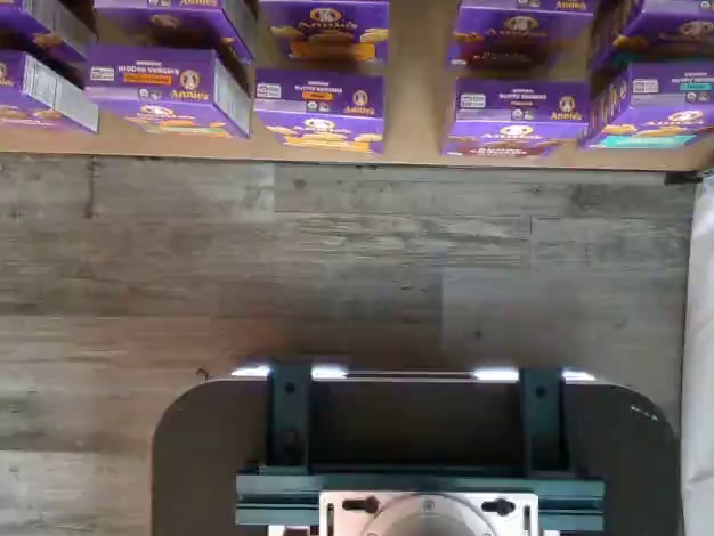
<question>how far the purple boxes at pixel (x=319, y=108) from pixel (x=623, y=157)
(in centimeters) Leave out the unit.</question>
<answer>43.3</answer>
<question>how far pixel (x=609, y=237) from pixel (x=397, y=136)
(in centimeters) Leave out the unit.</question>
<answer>33.9</answer>
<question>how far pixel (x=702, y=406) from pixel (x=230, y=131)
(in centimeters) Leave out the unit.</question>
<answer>72.5</answer>
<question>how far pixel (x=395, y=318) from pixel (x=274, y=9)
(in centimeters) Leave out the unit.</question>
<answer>45.2</answer>
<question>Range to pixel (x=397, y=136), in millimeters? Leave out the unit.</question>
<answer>925</answer>
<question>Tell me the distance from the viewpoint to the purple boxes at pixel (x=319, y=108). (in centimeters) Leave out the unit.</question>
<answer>73.1</answer>
